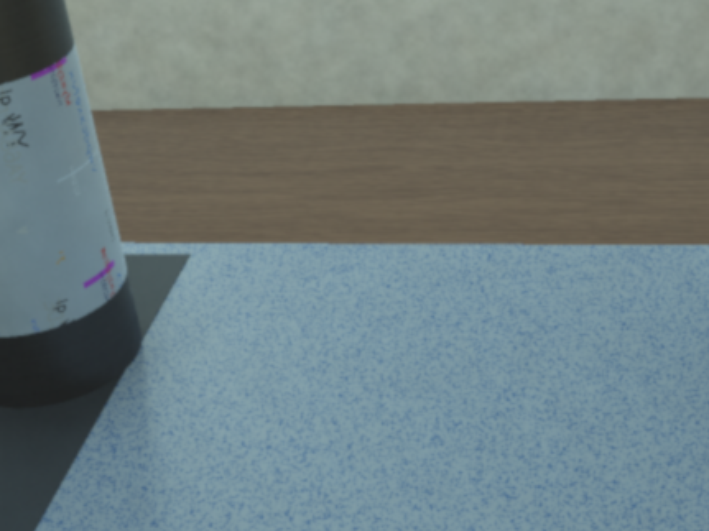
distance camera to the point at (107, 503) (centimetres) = 46.5
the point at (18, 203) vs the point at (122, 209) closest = point at (18, 203)
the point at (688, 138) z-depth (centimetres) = 272.5
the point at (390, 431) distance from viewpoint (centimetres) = 48.7
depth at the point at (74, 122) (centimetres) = 48.9
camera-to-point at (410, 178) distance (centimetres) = 268.3
